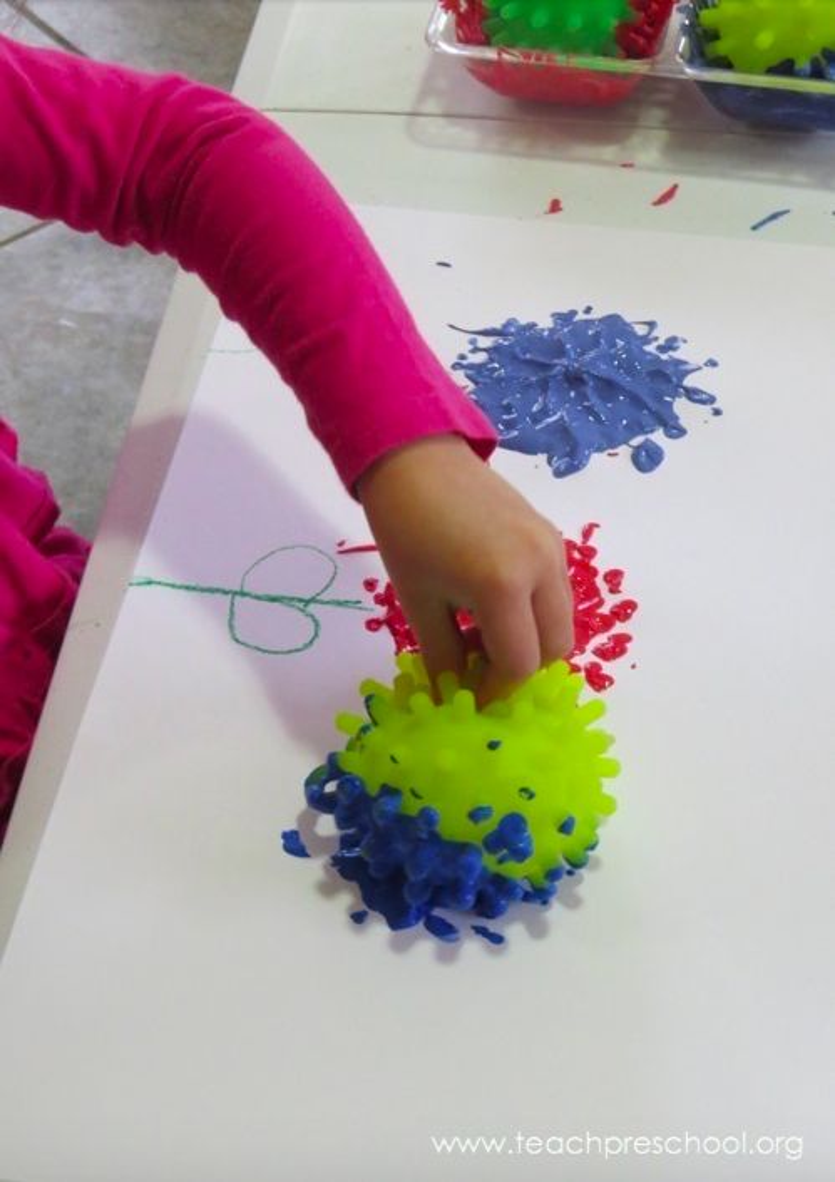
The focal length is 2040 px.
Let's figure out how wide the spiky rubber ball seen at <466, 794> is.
My estimate is 75 millimetres.

